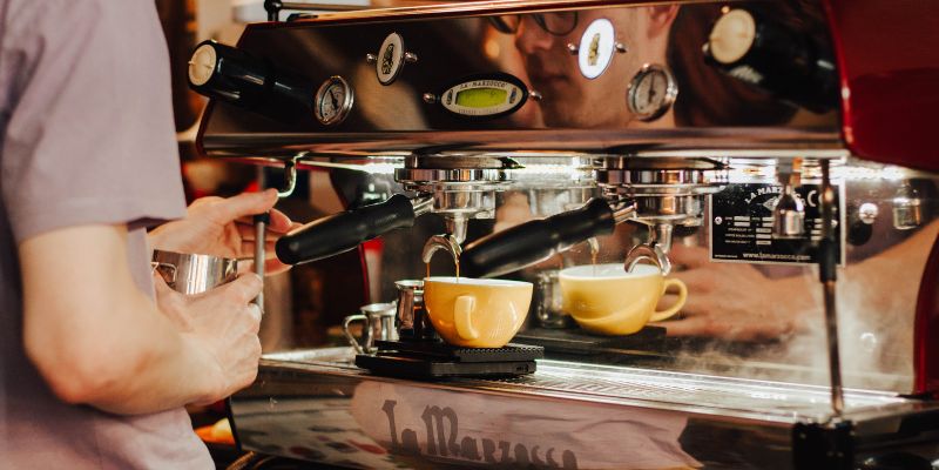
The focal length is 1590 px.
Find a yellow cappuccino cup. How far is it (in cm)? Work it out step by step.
Pixel: (616, 296)
Edge pixels: (561, 296), (687, 297)
Apparent size = √((687 - 561)² + (297 - 296)²) = 126 px
Real size ≈ 12.7 cm
Distance = focal length · real size / apparent size = 1590 · 12.7 / 126 = 160.3 cm
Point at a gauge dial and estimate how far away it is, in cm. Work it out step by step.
Pixel: (652, 93)
Edge pixels: (640, 119), (663, 67)
Apparent size = √((663 - 640)² + (119 - 67)²) = 57 px
Real size ≈ 4.6 cm
Distance = focal length · real size / apparent size = 1590 · 4.6 / 57 = 128.3 cm
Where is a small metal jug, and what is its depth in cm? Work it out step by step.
Pixel: (194, 270)
Edge pixels: (150, 264), (237, 274)
Apparent size = √((237 - 150)² + (274 - 264)²) = 88 px
Real size ≈ 8.2 cm
Distance = focal length · real size / apparent size = 1590 · 8.2 / 88 = 148.2 cm
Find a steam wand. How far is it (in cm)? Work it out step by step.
Pixel: (830, 287)
Edge pixels: (823, 160), (837, 416)
Apparent size = √((837 - 823)² + (416 - 160)²) = 256 px
Real size ≈ 20.7 cm
Distance = focal length · real size / apparent size = 1590 · 20.7 / 256 = 128.6 cm
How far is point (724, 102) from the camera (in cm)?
126.4
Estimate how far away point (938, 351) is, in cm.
144.9
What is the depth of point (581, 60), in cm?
134.7
